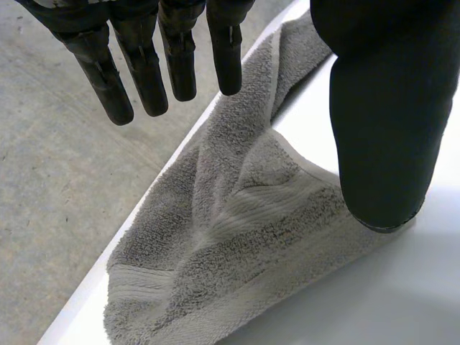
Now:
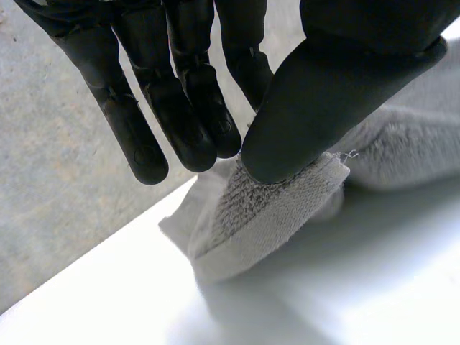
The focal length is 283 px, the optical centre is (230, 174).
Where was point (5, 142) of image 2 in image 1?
out of view
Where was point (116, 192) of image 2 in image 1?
[64, 249]
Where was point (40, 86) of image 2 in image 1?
out of view
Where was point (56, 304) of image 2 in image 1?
out of view
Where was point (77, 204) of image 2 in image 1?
[29, 276]
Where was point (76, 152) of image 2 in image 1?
[8, 228]
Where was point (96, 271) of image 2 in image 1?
[64, 329]
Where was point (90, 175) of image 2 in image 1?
[31, 244]
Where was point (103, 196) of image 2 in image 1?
[52, 258]
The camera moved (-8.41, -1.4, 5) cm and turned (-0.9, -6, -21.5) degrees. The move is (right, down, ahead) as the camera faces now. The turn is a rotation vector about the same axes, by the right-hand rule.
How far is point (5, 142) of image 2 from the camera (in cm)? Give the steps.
Match in image 1: out of view, so can't triangulate
Depth by eye: about 47.4 cm
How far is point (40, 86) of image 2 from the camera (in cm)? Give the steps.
Match in image 1: out of view, so can't triangulate
Depth by eye: about 48.9 cm
